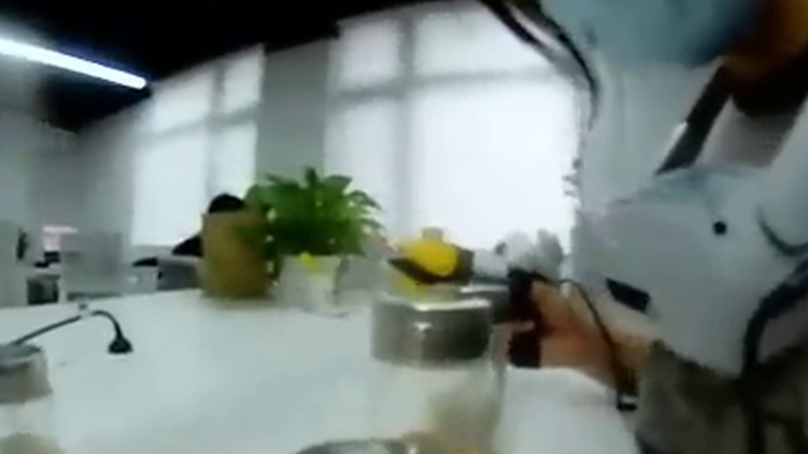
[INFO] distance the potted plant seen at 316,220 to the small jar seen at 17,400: 37 inches
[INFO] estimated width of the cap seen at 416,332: 1 inch
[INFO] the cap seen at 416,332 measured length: 2 inches
